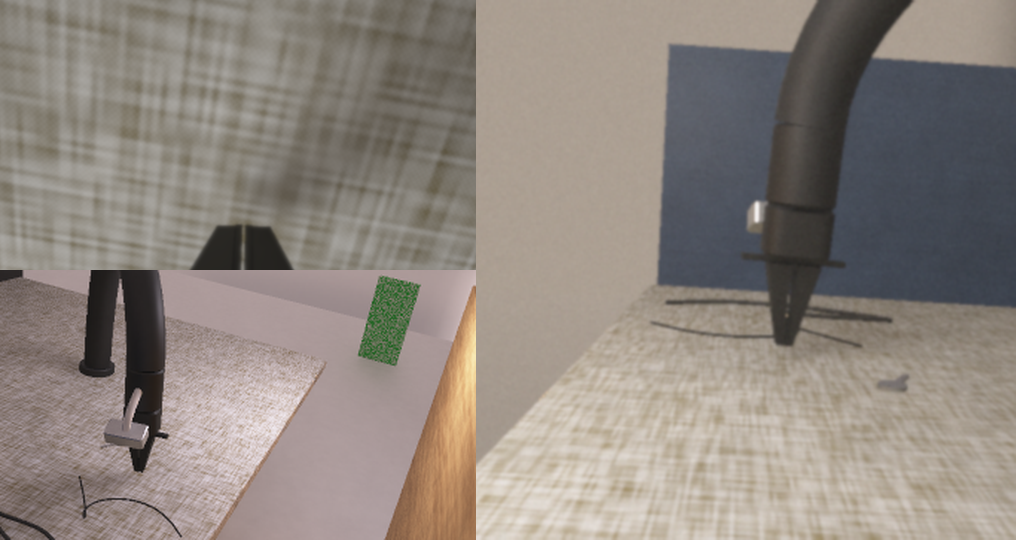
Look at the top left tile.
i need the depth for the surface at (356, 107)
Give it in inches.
4.6 in.
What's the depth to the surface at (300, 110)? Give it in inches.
4.7 in.
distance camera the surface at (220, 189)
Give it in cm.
12.9 cm.
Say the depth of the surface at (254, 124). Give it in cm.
12.1 cm.
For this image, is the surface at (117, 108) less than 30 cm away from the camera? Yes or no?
Yes.
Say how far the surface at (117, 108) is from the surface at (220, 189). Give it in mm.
43 mm.
